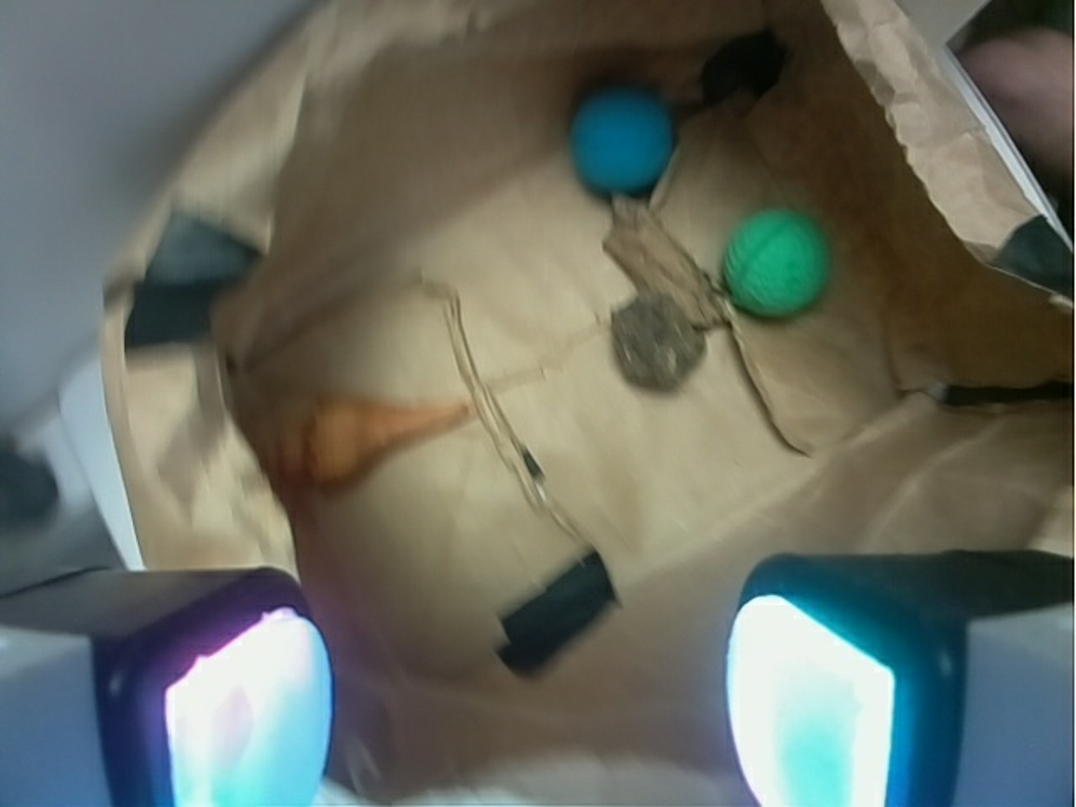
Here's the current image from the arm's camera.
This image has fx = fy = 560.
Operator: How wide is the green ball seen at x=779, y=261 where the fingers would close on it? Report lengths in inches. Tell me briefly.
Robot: About 1.5in, judging by the image.
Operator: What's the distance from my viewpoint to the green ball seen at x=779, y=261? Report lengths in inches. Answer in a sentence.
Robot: It's about 7.8in away.
